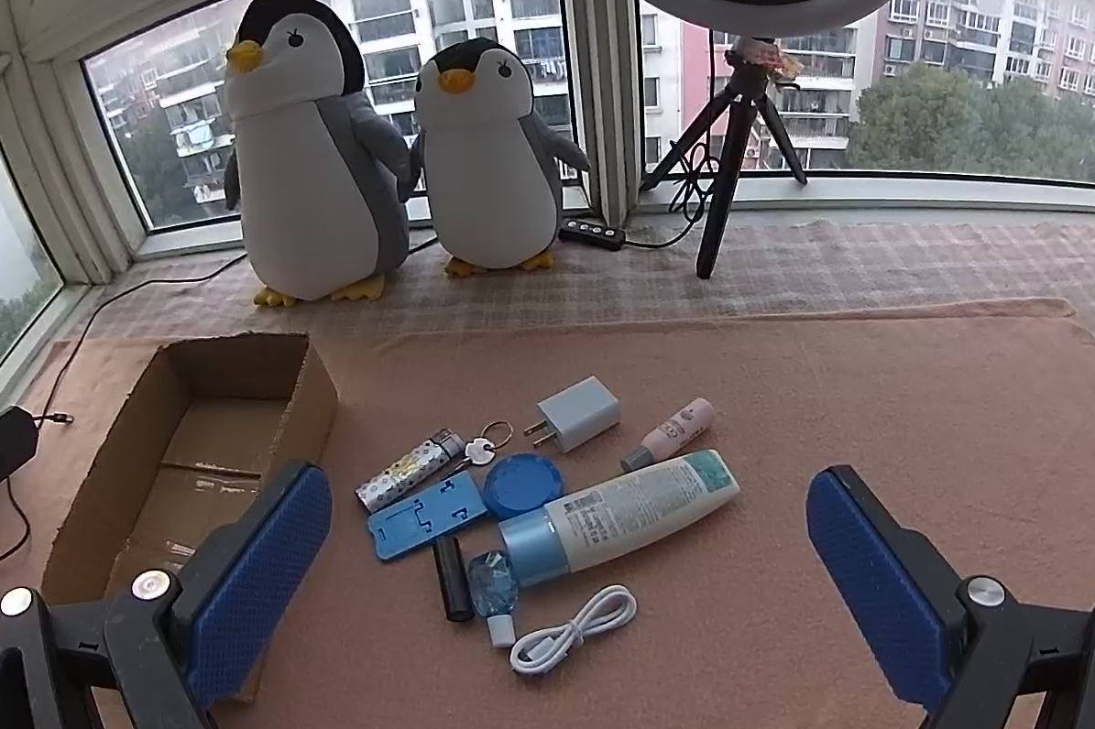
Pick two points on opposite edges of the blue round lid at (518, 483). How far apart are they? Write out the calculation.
Physical span ≈ 5.1 cm
Edges: (482, 497), (557, 469)
Apparent span = √((557 − 482)² + (497 − 469)²) = 80 px
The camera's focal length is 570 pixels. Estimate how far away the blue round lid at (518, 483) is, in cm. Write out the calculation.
Distance from the camera = focal length × physical span ÷ apparent span = 570 × 5.1 ÷ 80 = 36.3 cm
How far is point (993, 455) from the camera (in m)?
0.32
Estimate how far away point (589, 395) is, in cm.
38.3
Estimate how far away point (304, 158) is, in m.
0.46
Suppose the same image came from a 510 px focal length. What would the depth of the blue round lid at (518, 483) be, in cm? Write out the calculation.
Distance from the camera = focal length × physical span ÷ apparent span = 510 × 5.1 ÷ 80 = 32.5 cm
